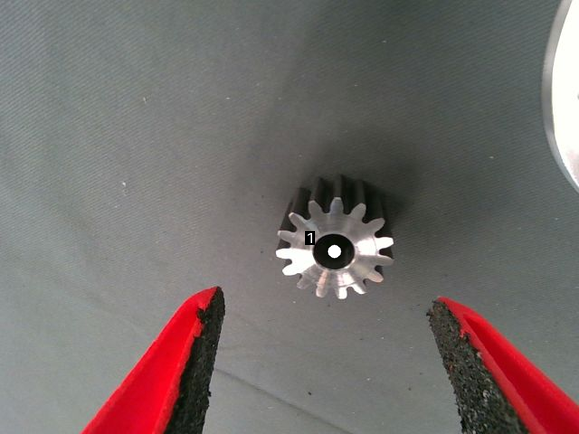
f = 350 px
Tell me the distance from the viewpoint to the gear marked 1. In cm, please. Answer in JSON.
{"estimate_cm": 13.0}
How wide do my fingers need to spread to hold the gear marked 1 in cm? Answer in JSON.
{"estimate_cm": 3.9}
